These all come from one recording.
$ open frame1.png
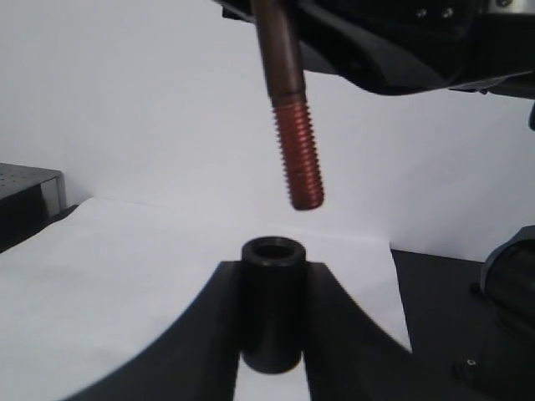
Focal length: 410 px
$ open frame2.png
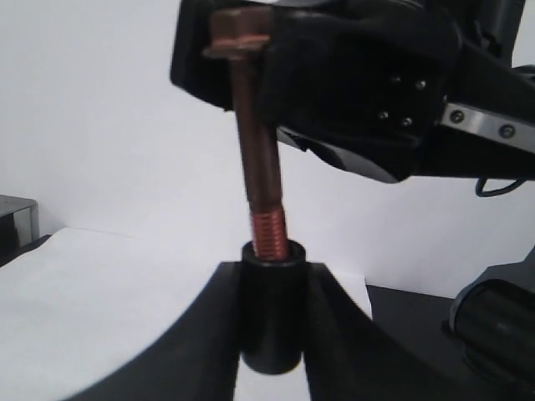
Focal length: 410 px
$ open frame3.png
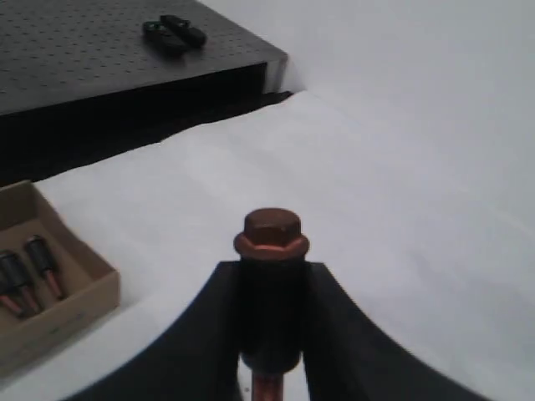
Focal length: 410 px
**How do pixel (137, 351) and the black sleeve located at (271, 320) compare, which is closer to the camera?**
Going with the black sleeve located at (271, 320).

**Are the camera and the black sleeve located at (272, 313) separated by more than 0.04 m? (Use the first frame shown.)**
Yes

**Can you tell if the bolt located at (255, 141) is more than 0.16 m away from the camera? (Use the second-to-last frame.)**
No

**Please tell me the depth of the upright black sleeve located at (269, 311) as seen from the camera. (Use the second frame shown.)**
It's 0.102 m away.

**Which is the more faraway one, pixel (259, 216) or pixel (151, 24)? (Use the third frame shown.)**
pixel (151, 24)

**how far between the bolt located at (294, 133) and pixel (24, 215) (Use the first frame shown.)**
About 0.738 m.

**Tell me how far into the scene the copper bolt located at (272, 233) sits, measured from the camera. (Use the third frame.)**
Its depth is about 0.106 m.

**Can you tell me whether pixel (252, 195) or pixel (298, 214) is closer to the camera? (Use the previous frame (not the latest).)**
That would be pixel (252, 195).

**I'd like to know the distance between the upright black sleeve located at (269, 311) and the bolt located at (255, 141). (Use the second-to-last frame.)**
It comes to 0.042 m.

